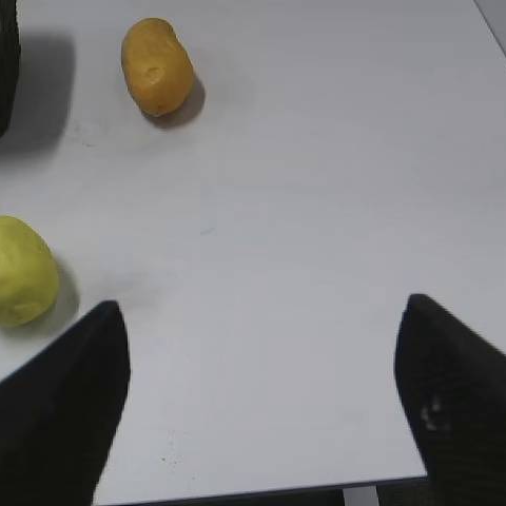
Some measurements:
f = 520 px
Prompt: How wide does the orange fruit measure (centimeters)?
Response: 5.4cm.

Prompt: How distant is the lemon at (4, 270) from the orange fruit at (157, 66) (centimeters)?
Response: 19.5cm.

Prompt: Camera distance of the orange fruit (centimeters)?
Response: 40.9cm.

